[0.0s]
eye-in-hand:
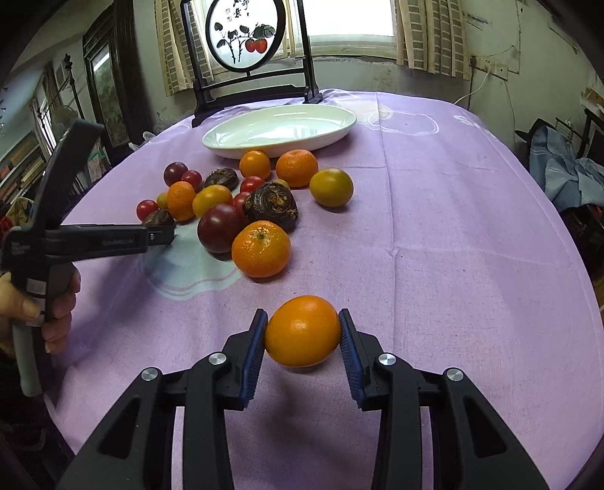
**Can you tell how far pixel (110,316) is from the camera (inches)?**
6.3 inches

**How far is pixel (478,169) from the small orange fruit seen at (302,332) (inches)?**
12.9 inches

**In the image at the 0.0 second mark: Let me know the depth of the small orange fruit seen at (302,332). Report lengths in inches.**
3.9 inches

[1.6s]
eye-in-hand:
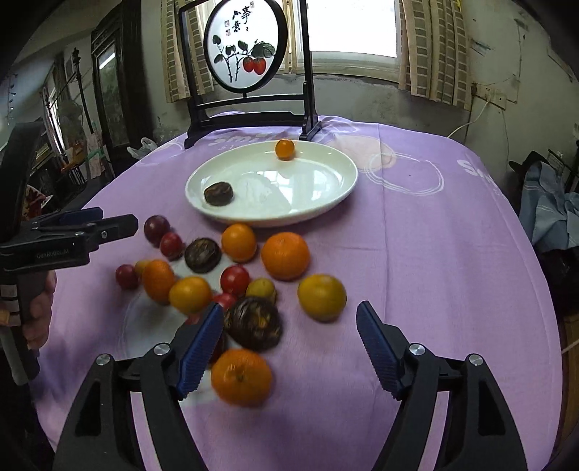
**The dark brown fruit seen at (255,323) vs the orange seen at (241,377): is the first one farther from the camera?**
yes

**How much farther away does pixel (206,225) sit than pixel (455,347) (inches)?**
5.6 inches

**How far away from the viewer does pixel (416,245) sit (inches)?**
9.1 inches

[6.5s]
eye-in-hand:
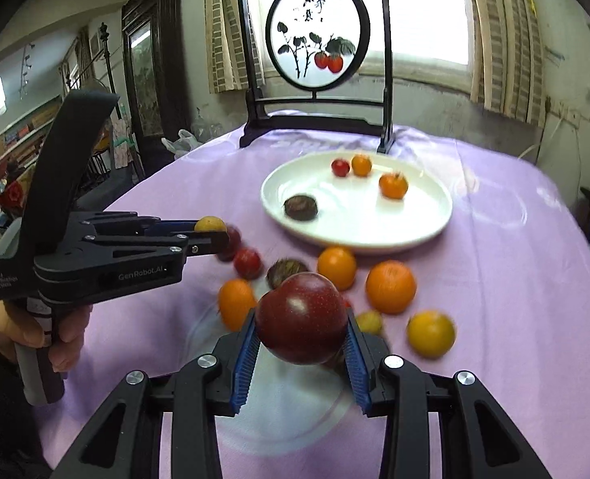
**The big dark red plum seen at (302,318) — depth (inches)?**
3.7 inches

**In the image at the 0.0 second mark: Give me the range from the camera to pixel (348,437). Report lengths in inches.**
3.7 inches

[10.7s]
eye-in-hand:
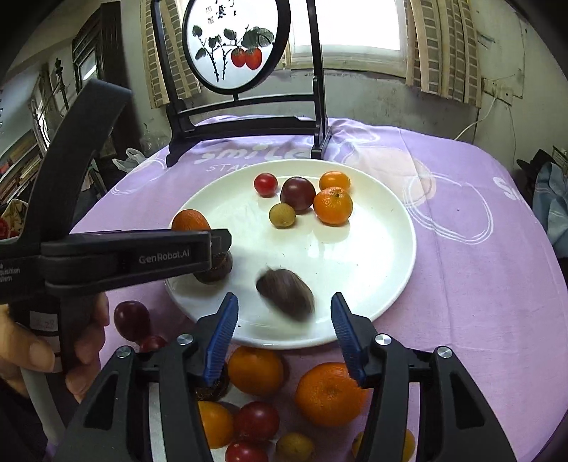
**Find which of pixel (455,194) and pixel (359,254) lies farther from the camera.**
pixel (455,194)

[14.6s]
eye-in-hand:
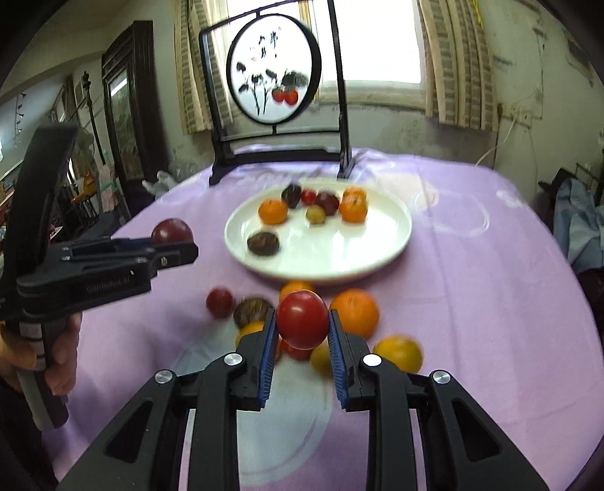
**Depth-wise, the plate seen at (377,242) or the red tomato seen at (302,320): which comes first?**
the red tomato

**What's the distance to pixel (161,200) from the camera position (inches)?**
20.2 inches

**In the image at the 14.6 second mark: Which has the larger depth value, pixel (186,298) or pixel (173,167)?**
pixel (173,167)

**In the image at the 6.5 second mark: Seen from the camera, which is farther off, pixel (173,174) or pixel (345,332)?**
pixel (173,174)

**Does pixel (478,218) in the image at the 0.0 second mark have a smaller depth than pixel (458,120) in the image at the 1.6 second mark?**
yes

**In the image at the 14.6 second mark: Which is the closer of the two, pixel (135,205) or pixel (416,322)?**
pixel (416,322)

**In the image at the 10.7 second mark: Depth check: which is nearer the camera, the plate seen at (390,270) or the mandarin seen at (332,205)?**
the plate

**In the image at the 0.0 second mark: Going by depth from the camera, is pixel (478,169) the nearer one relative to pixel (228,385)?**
no

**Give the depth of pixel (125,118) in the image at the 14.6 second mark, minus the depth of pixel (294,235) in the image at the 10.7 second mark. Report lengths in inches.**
32.1 inches

